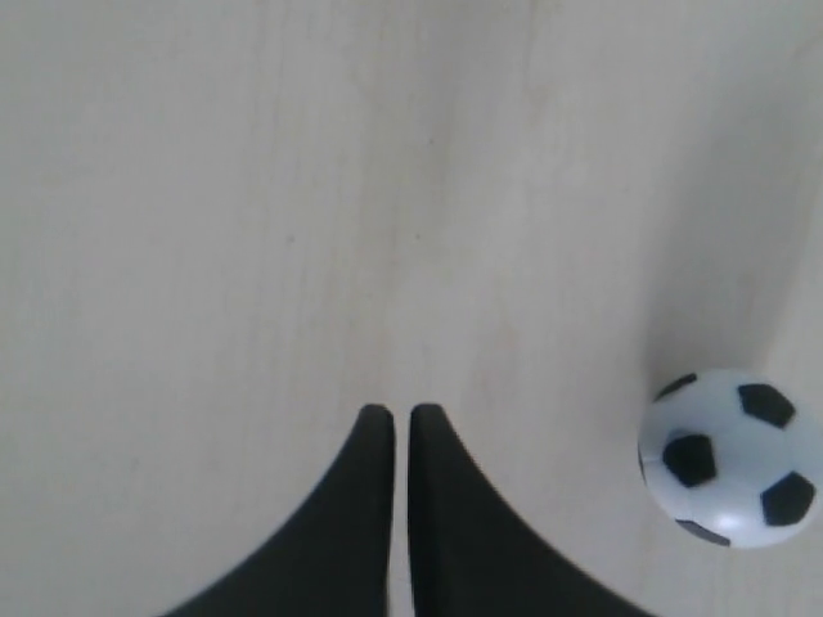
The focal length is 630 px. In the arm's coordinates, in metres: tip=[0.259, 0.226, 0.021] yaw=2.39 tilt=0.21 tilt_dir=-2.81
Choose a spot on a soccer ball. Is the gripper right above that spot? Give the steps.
Soccer ball: at (729, 450)
Going straight down, the gripper lands at: (395, 405)
Gap right in the picture ≈ 0.057 m
Gap up in the picture ≈ 0.003 m
Picture right, in the arm's axes = (cos(yaw), sin(yaw)) = (cos(2.39), sin(2.39)) = (-0.731, 0.683)
Picture up, in the arm's axes = (-sin(yaw), cos(yaw)) = (-0.683, -0.731)
Move = gap right × picture right + gap up × picture up = 0.057 × (-0.731, 0.683) + 0.003 × (-0.683, -0.731) = (-0.044, 0.037) m
Goal = tip + move = (0.259, 0.226) + (-0.044, 0.037) = (0.215, 0.263) m
Length of the move = √((-0.044)² + 0.037²) = 0.057 m
Lined up (within 0.02 m)? 0.057 ≥ 0.02, so no
